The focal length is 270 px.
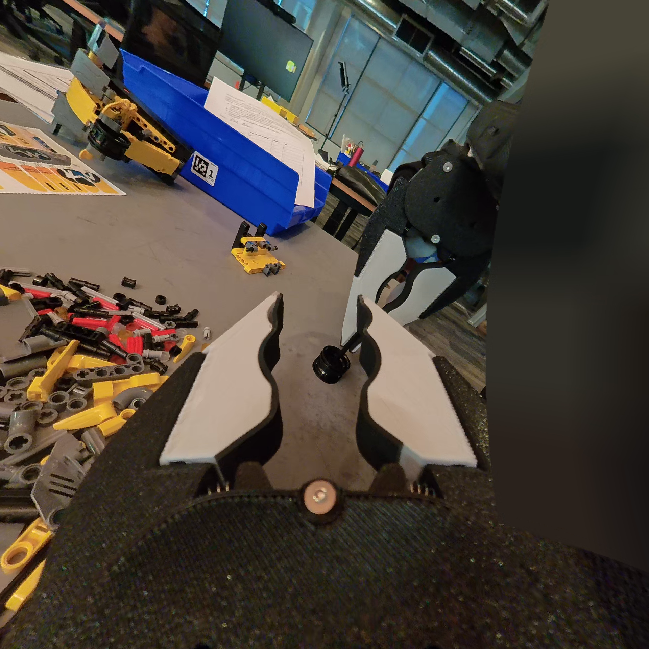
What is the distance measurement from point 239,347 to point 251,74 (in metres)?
6.059

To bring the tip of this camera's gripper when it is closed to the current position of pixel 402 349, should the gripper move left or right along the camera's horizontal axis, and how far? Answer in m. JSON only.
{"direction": "right", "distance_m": 0.027}

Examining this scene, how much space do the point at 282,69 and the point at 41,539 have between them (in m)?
5.953

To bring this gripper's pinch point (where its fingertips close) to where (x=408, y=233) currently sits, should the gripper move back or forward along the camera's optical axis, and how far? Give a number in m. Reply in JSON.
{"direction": "forward", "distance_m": 0.043}

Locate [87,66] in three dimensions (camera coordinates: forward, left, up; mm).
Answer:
(275, 239, 260)

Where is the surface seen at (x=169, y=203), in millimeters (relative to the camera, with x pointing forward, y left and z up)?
(340, 193, 150)

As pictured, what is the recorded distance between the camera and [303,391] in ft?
0.751

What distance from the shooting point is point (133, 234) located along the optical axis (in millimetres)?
262

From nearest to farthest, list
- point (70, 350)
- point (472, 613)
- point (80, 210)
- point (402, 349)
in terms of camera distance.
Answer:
1. point (472, 613)
2. point (402, 349)
3. point (70, 350)
4. point (80, 210)

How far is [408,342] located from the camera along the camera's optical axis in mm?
100

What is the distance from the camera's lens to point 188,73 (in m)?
1.642

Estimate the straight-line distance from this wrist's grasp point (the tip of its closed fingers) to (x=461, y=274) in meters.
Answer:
0.113

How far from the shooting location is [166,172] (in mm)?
352

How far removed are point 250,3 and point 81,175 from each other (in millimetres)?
6020

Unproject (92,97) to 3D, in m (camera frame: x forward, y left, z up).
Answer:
(0.286, 0.243, 0.239)

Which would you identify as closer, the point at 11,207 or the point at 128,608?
the point at 128,608

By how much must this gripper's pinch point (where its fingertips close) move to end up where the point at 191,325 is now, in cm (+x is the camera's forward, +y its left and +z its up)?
(6.1, 10.4, -1.5)

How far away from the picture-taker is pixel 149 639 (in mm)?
37

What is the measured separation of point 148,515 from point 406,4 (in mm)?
5846

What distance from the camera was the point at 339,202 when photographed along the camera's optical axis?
165.7 cm

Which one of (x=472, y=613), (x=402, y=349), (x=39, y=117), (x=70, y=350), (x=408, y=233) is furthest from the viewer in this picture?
(x=39, y=117)

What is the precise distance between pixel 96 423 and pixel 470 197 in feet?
0.824

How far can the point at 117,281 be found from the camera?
21.0 cm

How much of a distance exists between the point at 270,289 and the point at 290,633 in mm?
300

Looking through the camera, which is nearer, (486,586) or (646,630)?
(486,586)

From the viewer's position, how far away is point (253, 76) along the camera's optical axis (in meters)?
4.512

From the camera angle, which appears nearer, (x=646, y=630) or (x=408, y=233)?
(x=646, y=630)
